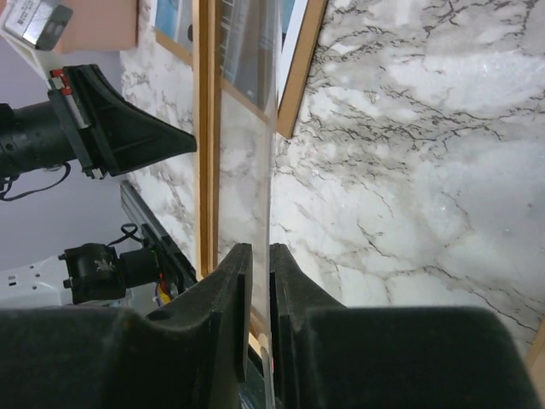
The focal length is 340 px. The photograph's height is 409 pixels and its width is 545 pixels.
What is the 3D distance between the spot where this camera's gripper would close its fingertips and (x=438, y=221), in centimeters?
9.3

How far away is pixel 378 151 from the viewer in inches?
7.65

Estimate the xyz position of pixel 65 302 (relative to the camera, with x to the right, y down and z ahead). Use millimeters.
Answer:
(-309, 143, 490)

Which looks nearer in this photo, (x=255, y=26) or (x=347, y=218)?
(x=347, y=218)

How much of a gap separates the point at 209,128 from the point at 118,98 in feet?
0.289

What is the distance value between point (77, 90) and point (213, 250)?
0.212 meters

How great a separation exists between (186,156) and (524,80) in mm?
373

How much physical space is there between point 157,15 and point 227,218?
28.1cm

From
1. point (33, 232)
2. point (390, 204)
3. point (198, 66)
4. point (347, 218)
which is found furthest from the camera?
point (33, 232)

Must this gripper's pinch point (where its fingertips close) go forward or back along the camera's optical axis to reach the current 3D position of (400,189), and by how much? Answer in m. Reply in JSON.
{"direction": "forward", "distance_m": 0.037}

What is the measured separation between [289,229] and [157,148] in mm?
161

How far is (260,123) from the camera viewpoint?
285 millimetres

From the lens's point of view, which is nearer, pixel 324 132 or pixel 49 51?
pixel 324 132

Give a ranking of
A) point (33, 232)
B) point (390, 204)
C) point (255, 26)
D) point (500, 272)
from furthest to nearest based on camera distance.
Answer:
point (33, 232), point (255, 26), point (390, 204), point (500, 272)

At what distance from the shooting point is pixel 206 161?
36.3 cm

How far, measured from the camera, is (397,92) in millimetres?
179

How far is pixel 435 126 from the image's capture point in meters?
0.165

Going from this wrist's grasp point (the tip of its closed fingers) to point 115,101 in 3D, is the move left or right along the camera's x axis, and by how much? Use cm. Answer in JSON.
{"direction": "left", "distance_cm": 14.0}

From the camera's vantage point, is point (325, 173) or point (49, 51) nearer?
point (325, 173)

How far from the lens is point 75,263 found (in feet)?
1.651

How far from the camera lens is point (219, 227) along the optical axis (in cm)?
38.6

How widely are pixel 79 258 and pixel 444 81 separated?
1.761 ft

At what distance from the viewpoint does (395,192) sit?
189mm

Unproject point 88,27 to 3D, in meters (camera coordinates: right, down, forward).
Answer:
(-0.267, -0.255, 0.472)

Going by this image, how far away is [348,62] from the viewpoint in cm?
20.2

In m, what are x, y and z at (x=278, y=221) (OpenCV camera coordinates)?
(0.004, 0.013, 0.286)

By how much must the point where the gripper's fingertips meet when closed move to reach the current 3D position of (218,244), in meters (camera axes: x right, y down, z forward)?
(-0.060, 0.026, 0.246)
